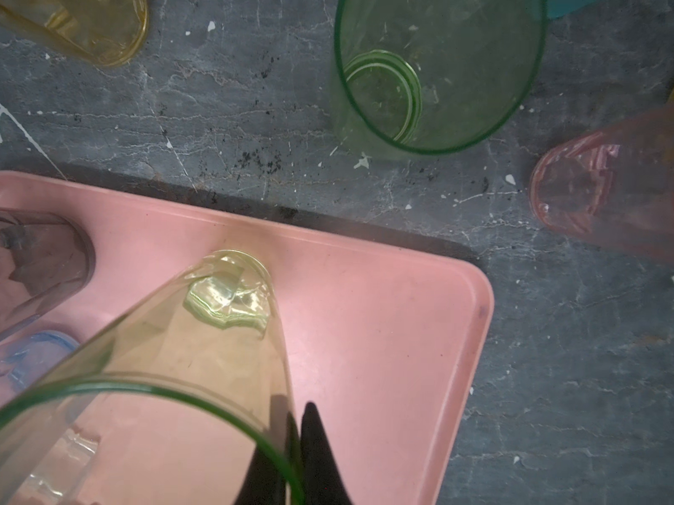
Q1. Depth difference? pixel (567, 426) vs. pixel (621, 179). Reply in plain English.
A1. 10.9 centimetres.

Q2. Say whether the pink tumbler at pixel (608, 205) is located less than 30 centimetres from the camera that shot this.
A2. Yes.

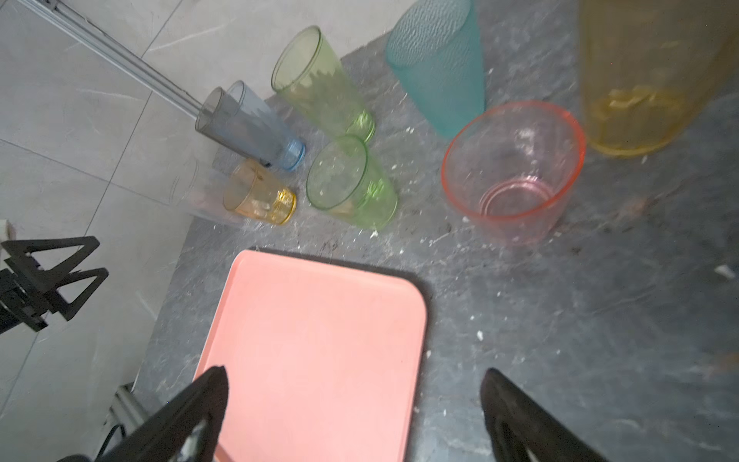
Q3. Depth difference? pixel (294, 167) vs. pixel (484, 35). Reply in plain English.
A3. 15.8 centimetres.

Q4. Say whether pixel (463, 144) is located less than 10 centimetres from the camera that shot this.
A4. No.

